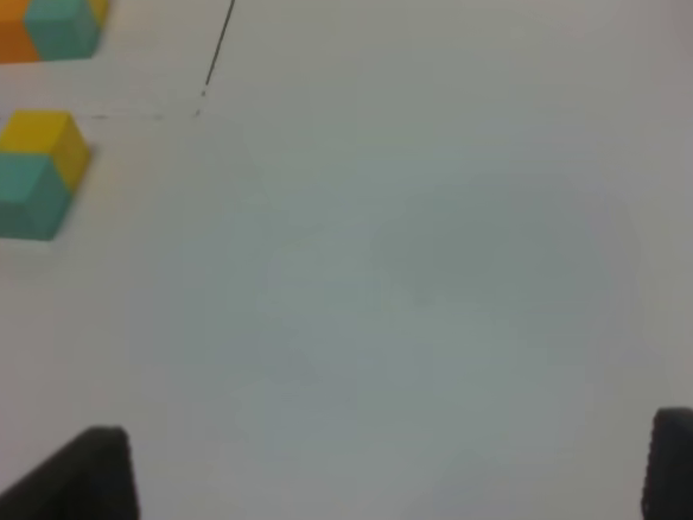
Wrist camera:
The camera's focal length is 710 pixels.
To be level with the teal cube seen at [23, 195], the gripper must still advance thirty centimetres.
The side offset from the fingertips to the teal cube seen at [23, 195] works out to nineteen centimetres left.
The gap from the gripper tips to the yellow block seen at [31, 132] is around forty centimetres.
